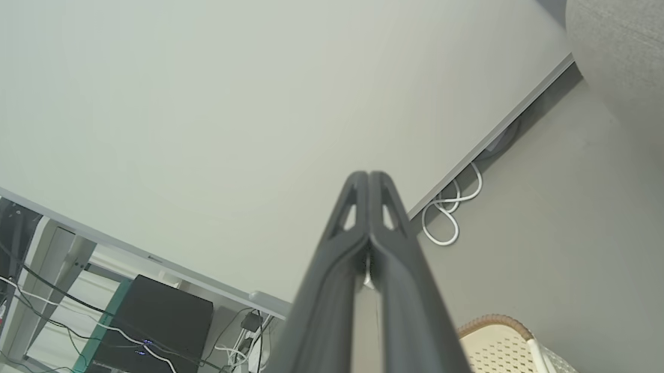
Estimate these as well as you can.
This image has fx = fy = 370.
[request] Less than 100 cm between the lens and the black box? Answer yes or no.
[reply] No.
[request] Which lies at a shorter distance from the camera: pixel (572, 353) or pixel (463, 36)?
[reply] Pixel (572, 353).
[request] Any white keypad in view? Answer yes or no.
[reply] No.
